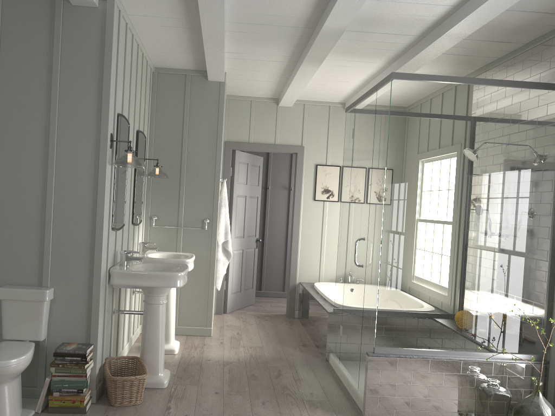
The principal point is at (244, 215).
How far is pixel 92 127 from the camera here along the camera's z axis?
323cm

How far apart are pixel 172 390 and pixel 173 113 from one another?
2780 mm

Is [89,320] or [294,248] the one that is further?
[294,248]

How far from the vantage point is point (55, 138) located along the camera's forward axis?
3.22m

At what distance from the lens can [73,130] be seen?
323 cm

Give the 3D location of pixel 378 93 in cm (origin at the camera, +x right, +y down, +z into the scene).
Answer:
(98, -89, 350)

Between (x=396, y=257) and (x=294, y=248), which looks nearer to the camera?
(x=396, y=257)

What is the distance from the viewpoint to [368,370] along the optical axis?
10.6 ft

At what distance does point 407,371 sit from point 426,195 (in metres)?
1.20

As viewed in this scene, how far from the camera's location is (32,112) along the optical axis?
322cm

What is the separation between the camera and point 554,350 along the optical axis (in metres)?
3.21

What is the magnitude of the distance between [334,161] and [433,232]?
117 inches

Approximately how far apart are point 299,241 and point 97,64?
3.61m

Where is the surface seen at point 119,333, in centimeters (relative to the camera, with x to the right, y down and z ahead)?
(-103, 98, 395)

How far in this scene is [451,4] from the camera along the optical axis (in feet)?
10.1

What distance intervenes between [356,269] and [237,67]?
2.36 metres

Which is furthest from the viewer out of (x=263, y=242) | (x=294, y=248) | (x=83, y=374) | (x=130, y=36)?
(x=263, y=242)

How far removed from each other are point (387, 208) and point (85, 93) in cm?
218

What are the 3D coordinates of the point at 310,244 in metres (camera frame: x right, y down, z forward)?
(0.85, 0.37, 6.13)

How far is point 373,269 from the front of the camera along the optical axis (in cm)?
339

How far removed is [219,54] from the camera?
4.09 meters

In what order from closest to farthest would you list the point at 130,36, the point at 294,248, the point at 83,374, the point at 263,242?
the point at 83,374, the point at 130,36, the point at 294,248, the point at 263,242

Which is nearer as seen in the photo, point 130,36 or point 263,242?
point 130,36
